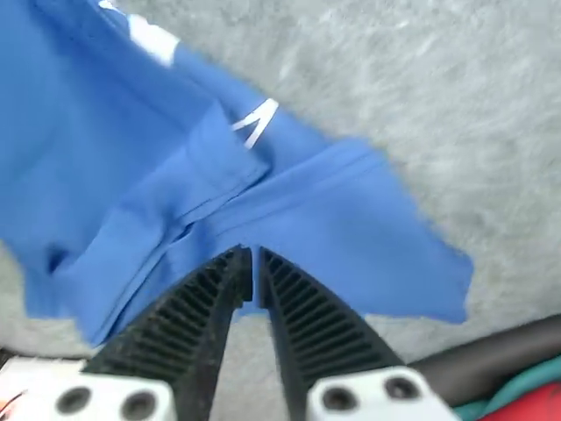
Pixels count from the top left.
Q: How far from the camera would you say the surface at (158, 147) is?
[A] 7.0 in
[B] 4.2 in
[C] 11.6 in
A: A
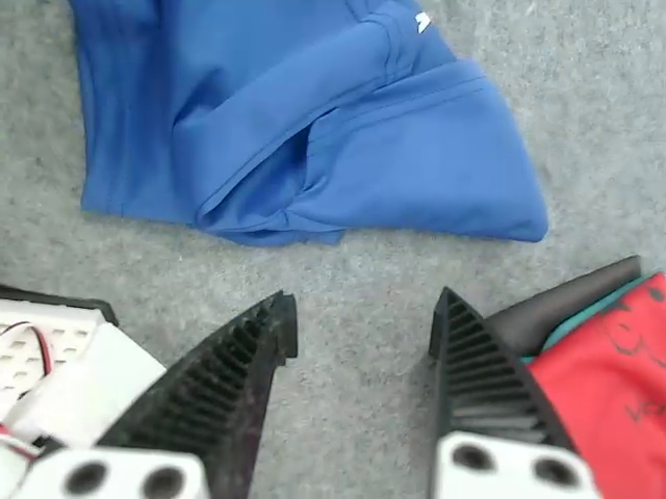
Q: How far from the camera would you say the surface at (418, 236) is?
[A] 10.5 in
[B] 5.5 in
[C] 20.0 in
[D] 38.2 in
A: A
